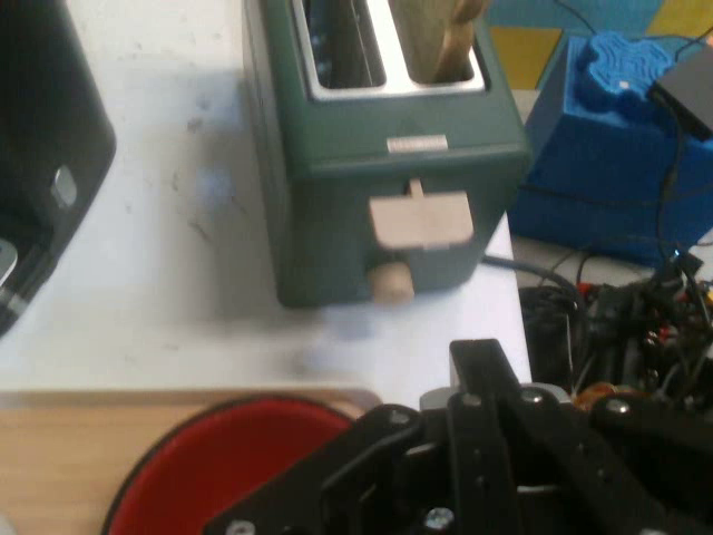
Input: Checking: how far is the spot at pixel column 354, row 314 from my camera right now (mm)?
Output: 456 mm, roughly.
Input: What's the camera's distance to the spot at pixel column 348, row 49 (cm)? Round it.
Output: Its depth is about 41 cm.
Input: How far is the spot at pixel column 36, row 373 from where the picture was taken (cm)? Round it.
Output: 41 cm or so.
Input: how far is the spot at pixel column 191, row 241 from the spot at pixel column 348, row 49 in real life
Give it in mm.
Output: Roughly 168 mm.
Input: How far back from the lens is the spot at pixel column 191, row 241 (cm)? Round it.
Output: It's 47 cm away.
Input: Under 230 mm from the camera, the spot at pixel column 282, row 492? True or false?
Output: true
